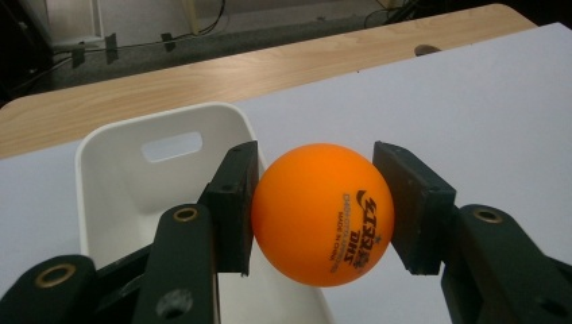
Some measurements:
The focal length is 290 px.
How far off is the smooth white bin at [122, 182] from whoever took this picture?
Looks like 204 millimetres.
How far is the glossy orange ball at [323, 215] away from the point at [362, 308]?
Around 180 millimetres, point to point.
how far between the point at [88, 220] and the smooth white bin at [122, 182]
Somewhere around 64 millimetres.
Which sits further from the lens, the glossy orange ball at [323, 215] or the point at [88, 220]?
The point at [88, 220] is the more distant one.
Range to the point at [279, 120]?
The depth is 316 millimetres.
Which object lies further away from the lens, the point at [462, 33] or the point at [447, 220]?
Farther: the point at [462, 33]
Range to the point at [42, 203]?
I'd say 242 millimetres.
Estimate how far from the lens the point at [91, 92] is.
342 millimetres from the camera.
